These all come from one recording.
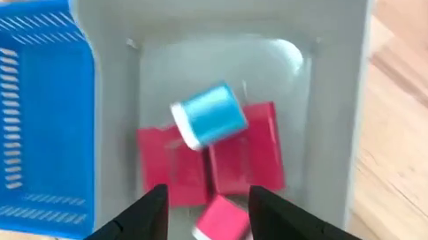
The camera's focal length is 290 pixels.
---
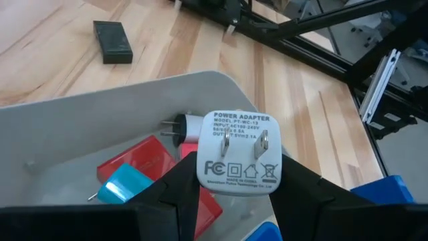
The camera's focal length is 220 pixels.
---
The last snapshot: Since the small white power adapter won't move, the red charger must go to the right in the image to meet it.
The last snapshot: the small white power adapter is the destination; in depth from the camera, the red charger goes closer
